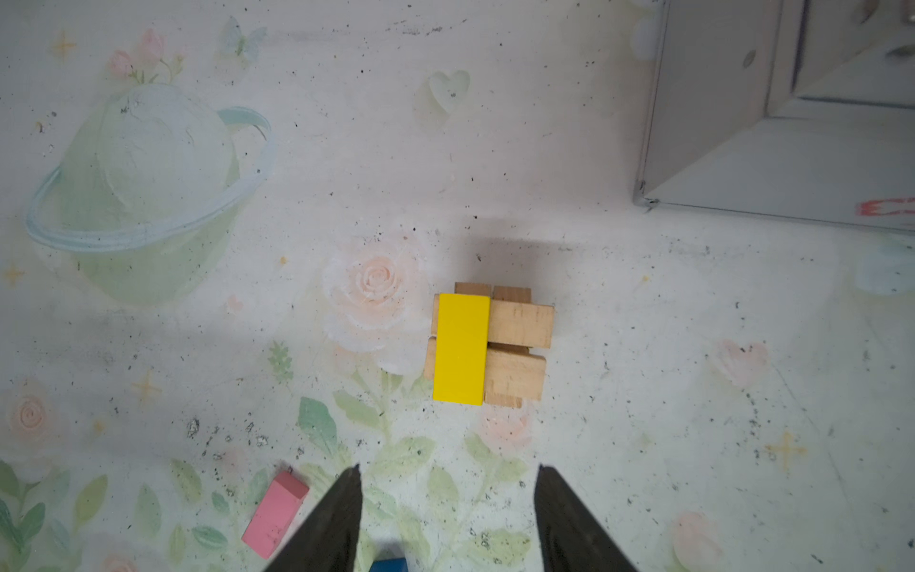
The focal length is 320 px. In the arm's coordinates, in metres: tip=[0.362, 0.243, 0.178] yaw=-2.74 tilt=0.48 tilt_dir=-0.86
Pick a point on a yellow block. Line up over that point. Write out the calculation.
Yellow block: pixel (460, 349)
Where the gripper would land: (470, 394)
Offset right in the image: about -0.006 m
Offset up in the image: about 0.024 m
Image right, in the arm's axes = (cos(yaw), sin(yaw)) = (cos(-2.74), sin(-2.74)) = (-0.920, -0.391)
Image up, in the arm's axes = (-sin(yaw), cos(yaw)) = (0.391, -0.920)
Move = offset right * image right + offset up * image up = -0.006 * (-0.920, -0.391) + 0.024 * (0.391, -0.920) = (0.015, -0.020) m
New position = tip + move = (0.362, 0.243) + (0.015, -0.020) = (0.377, 0.223) m
Distance to move = sqrt(0.015^2 + (-0.020)^2) = 0.025 m
Lined up already (within 0.02 m)? 0.025 >= 0.02, so no
